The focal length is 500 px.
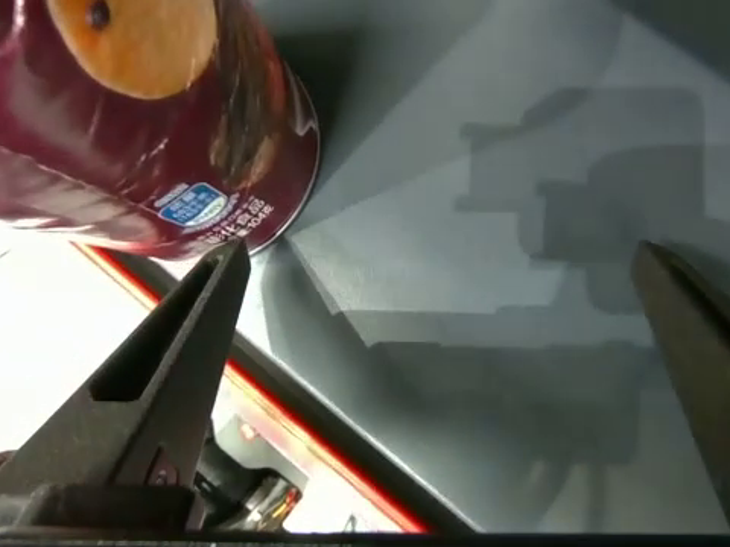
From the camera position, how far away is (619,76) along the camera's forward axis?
13.3cm

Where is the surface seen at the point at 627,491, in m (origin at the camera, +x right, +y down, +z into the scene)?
(0.067, 0.056, 0.124)

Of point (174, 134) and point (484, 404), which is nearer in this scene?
point (174, 134)

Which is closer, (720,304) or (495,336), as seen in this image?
(720,304)

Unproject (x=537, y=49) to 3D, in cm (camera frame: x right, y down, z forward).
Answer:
(4.8, -6.3, 13.7)

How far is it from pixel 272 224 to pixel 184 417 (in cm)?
5.8

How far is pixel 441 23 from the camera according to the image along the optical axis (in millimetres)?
141

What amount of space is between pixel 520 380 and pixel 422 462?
0.111ft

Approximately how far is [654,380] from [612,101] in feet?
0.249

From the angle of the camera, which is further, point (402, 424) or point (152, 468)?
point (402, 424)

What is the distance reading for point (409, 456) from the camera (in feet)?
0.434

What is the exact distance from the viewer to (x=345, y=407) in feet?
0.443

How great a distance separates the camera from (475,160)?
0.136m

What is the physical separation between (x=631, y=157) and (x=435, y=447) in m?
0.094

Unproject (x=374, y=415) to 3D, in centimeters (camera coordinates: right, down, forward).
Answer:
(0.3, 3.8, 13.3)

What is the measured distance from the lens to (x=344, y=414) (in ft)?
0.443

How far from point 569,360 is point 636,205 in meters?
0.045

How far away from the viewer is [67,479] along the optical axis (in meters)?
0.068

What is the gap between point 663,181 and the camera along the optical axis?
12.9 centimetres

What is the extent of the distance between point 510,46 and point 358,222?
65 millimetres

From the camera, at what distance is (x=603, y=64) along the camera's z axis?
134 mm
